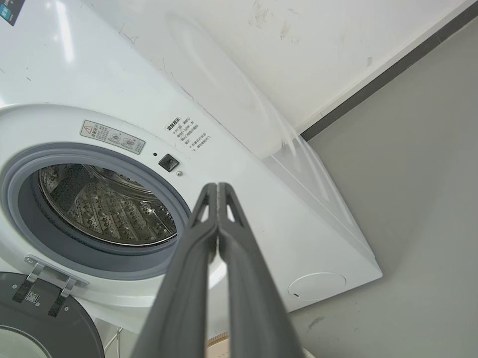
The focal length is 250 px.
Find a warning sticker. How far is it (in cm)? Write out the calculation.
Location: (94, 131)
Endpoints: (82, 127), (143, 147)
Apparent size = √((143 − 82)² + (147 − 127)²) = 64 px
Actual size ≈ 8.1 cm
Distance from the camera = focal length × actual size / apparent size = 250 × 8.1 / 64 = 31.6 cm
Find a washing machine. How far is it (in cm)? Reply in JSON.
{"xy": [85, 110], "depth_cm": 30.4}
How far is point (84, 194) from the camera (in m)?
0.76
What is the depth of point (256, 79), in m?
0.84
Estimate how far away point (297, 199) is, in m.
0.35
